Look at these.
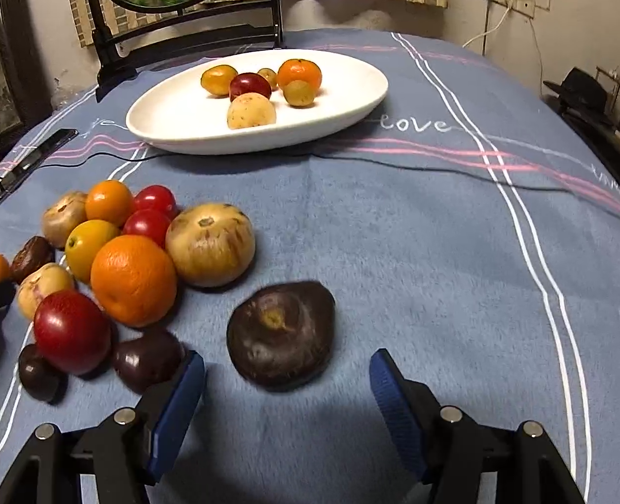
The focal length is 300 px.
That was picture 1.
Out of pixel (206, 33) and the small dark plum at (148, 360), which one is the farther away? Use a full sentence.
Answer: For pixel (206, 33) versus the small dark plum at (148, 360), the deeper object is pixel (206, 33).
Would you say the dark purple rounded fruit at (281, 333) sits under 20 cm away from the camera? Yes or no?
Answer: yes
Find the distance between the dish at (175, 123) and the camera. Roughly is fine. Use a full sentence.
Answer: The distance between the lens and the dish at (175, 123) is 26 cm.
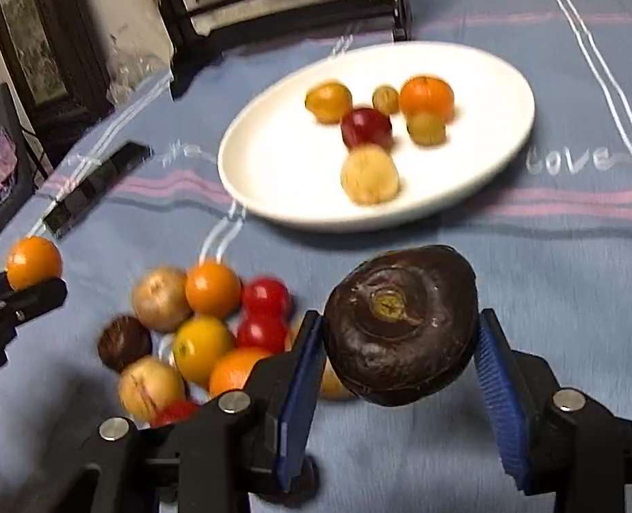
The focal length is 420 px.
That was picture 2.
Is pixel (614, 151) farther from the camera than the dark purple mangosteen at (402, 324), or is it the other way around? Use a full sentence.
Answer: Of the two, pixel (614, 151) and the dark purple mangosteen at (402, 324), the farther is pixel (614, 151).
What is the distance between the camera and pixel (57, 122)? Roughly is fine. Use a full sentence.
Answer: The z-distance from the camera to pixel (57, 122) is 157 cm.
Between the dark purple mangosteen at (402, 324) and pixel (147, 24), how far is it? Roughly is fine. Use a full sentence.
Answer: Pixel (147, 24) and the dark purple mangosteen at (402, 324) sit about 166 cm from each other.
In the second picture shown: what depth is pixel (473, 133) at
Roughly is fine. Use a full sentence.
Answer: Pixel (473, 133) lies at roughly 30 cm from the camera.
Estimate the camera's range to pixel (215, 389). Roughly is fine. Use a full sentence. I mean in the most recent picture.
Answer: Pixel (215, 389) appears at a camera distance of 19 cm.
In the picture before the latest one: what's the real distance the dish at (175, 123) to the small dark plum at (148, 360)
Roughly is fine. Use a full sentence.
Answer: The distance of the dish at (175, 123) from the small dark plum at (148, 360) is about 25 cm.
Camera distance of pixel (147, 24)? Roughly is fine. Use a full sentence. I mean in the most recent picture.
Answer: Looking through the camera, pixel (147, 24) is about 134 cm away.
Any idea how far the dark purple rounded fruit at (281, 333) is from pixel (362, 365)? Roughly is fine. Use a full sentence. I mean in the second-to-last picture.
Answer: The actual distance between the dark purple rounded fruit at (281, 333) and pixel (362, 365) is close to 4 cm.
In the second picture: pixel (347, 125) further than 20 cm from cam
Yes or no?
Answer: yes
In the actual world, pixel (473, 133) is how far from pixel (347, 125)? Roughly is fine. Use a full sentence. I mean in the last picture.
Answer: The segment joining pixel (473, 133) and pixel (347, 125) has a length of 10 cm.
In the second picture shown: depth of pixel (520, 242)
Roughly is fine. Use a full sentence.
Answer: Pixel (520, 242) is at a depth of 22 cm.
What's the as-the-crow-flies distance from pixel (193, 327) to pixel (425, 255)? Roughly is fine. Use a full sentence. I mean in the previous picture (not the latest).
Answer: Taking depth into account, pixel (193, 327) and pixel (425, 255) are 12 cm apart.
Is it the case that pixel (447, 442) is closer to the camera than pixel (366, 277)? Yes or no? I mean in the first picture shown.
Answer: yes
